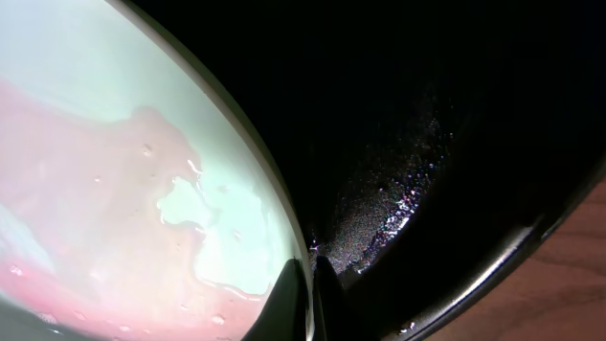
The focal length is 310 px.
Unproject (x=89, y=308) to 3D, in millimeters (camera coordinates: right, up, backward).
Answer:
(-99, -64, -142)

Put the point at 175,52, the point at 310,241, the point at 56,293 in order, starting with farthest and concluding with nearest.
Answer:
the point at 56,293 > the point at 310,241 > the point at 175,52

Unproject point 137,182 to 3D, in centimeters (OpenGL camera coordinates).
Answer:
(-5.8, -0.4, -10.9)

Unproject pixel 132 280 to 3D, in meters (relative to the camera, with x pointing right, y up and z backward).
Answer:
(-0.073, -0.047, -0.131)

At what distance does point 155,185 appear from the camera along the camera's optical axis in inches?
4.24

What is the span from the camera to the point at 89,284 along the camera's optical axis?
13.6 cm

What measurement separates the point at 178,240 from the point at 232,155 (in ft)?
0.15

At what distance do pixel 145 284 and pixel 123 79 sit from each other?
86 millimetres

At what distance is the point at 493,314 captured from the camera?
0.374 ft

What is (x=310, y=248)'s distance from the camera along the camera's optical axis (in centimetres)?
10.9

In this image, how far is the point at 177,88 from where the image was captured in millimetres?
91

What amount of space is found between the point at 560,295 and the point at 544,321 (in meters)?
0.01

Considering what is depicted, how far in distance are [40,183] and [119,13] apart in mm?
75

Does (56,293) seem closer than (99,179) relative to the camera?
No

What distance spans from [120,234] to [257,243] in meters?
0.06

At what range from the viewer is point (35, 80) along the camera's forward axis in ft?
0.32

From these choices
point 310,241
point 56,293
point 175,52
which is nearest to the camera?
point 175,52

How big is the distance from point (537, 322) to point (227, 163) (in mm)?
123

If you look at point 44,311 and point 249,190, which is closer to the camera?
point 249,190

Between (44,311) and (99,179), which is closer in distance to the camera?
(99,179)

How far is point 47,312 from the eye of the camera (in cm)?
14.7

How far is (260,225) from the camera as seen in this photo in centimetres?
10.5

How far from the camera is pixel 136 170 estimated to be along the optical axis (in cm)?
10.6
